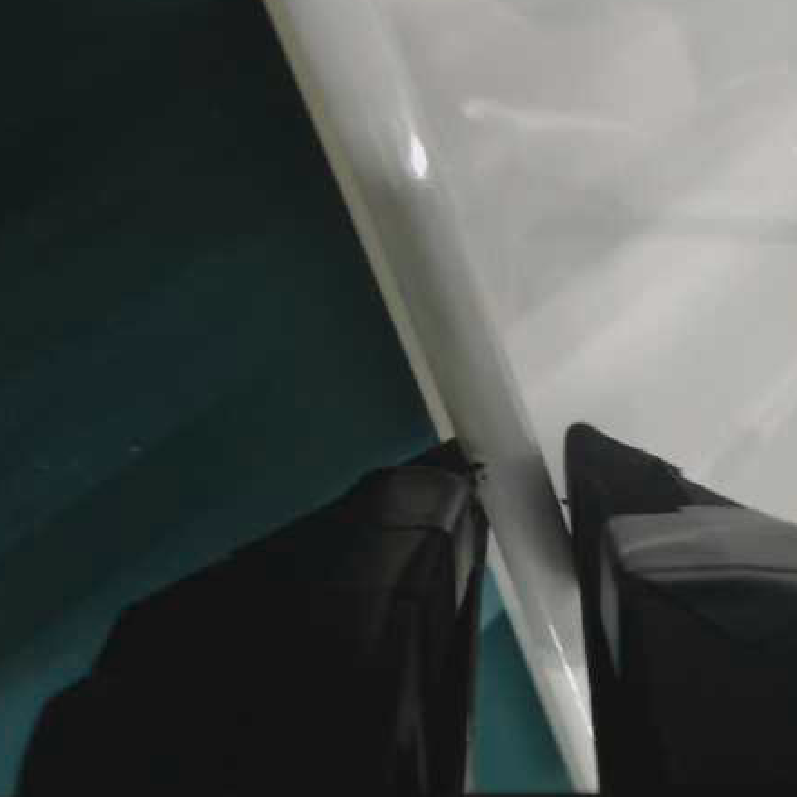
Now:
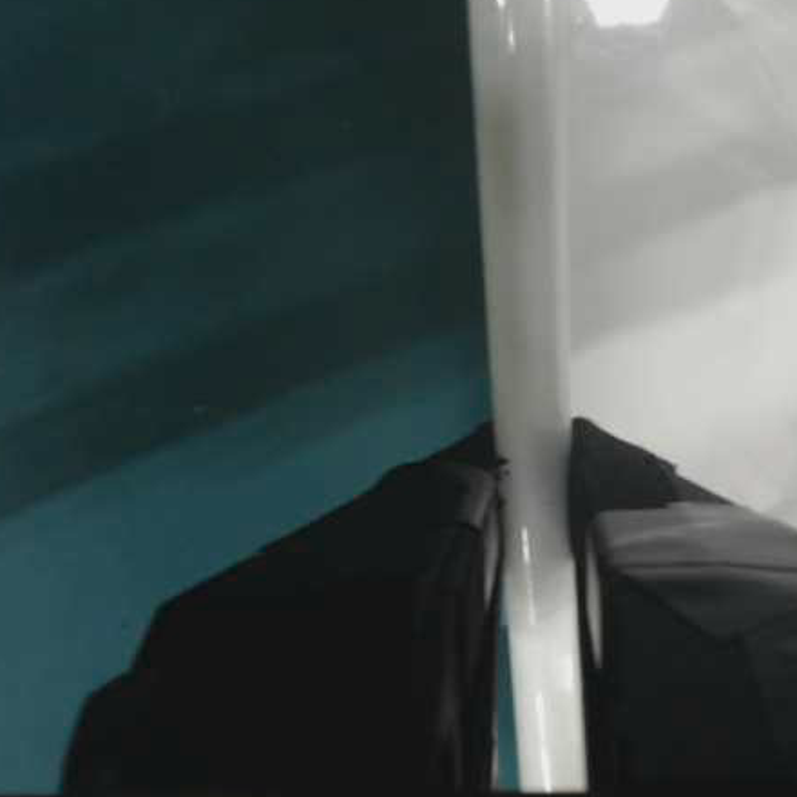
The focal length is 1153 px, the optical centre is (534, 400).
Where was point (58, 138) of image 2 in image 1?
out of view
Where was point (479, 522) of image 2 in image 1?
on the gripper
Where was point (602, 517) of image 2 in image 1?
on the gripper
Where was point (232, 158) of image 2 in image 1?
out of view
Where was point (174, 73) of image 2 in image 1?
out of view
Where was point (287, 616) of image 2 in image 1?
on the gripper
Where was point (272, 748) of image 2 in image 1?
on the gripper
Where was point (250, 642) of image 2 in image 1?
on the gripper
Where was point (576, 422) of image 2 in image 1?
moved
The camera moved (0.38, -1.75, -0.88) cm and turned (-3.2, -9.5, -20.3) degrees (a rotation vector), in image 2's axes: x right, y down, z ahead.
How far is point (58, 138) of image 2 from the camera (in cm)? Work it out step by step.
Match in image 1: out of view, so can't triangulate
Depth ≈ 14.4 cm
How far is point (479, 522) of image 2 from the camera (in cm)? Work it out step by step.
Match in image 1: it moves with the camera, so can't triangulate
Depth ≈ 12.6 cm
